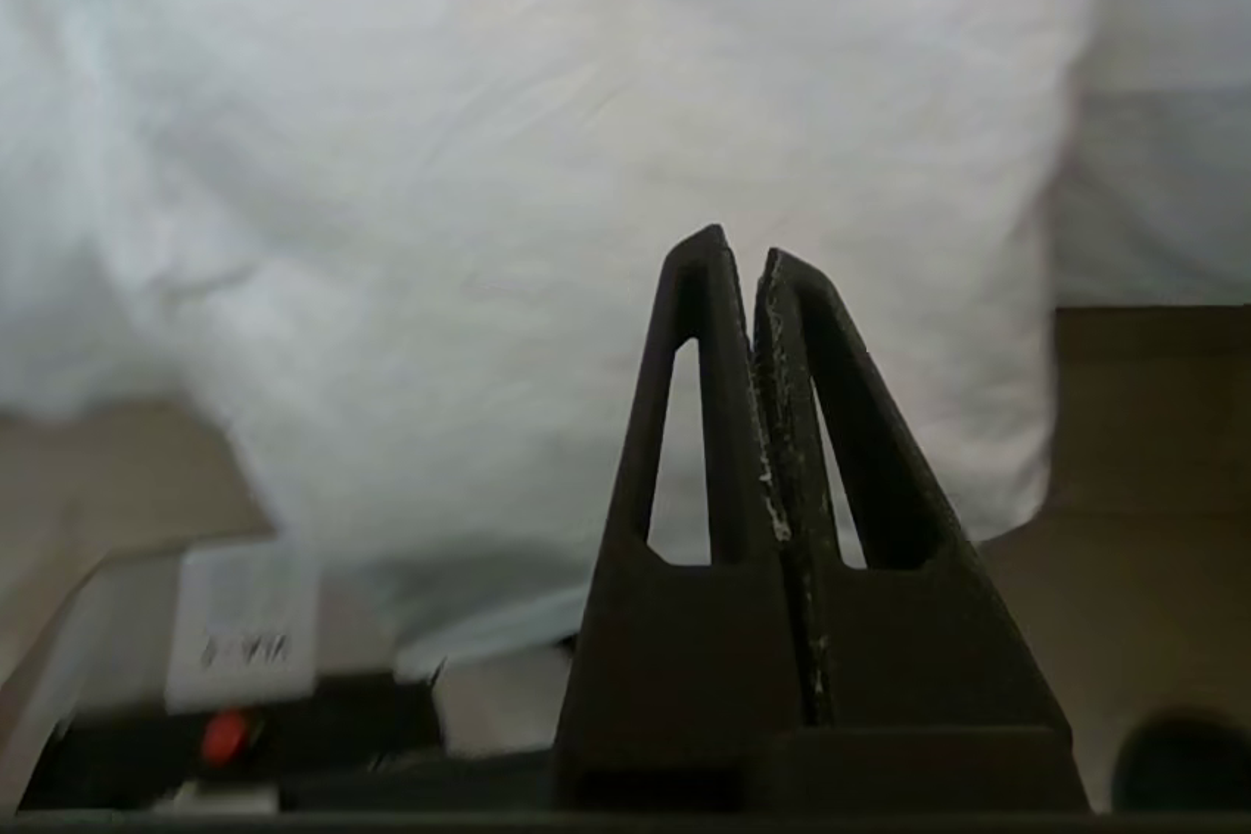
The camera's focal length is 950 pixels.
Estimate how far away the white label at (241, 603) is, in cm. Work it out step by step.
True size ≈ 10.0 cm
Endpoints: (240, 703), (243, 544)
Size in the image = sqrt((243 - 240)^2 + (703 - 544)^2) = 159 px
Distance from the camera = focal length * true size / size in the image = 950 * 10.0 / 159 = 59.7 cm
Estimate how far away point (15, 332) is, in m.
0.379
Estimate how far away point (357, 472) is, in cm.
34.1
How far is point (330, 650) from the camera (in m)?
0.583
